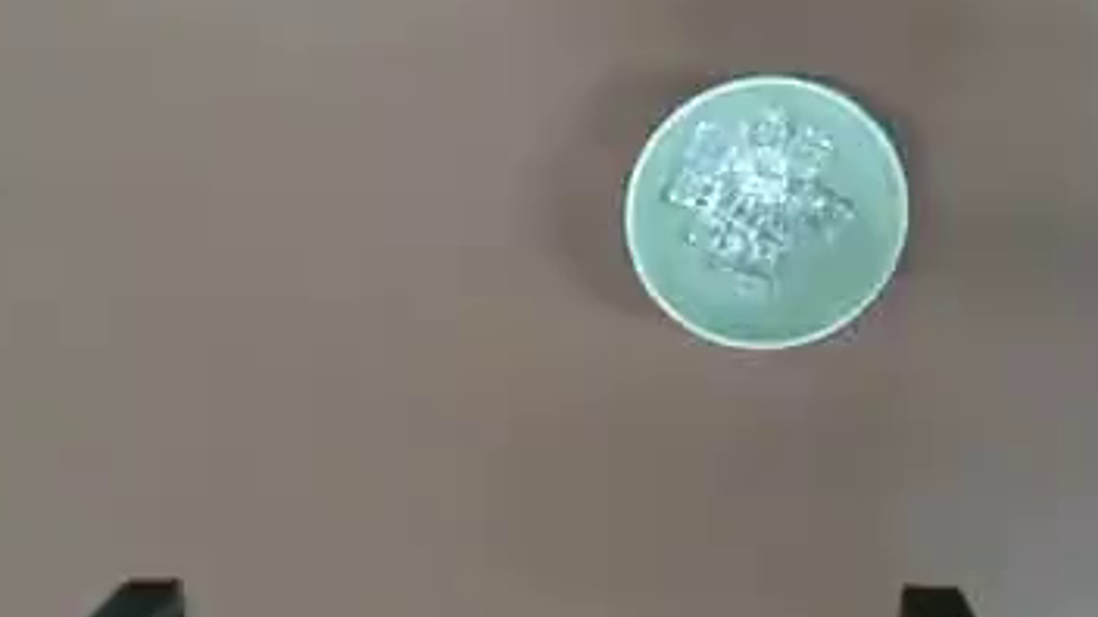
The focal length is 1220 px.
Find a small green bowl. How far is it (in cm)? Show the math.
Pixel: (834, 282)
Edges: (625, 211), (909, 211)
Size in pixels = 909 - 625 = 284 px
Real size: about 12.3 cm
Distance from the camera = focal length * real size / size in pixels = 1220 * 12.3 / 284 = 52.8 cm
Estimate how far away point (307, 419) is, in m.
0.60
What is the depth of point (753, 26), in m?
0.55
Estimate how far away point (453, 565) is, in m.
0.62
